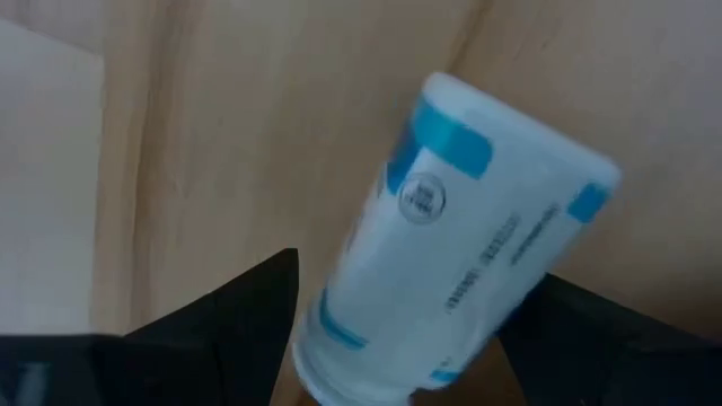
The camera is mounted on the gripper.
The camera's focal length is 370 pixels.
In the robot's wrist image, does the tool tip move up or down to aim at the white bottle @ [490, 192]? Answer: Needs to go up.
In which lateral direction, left or right, does the white bottle sit relative to the gripper? Answer: I'm going with right.
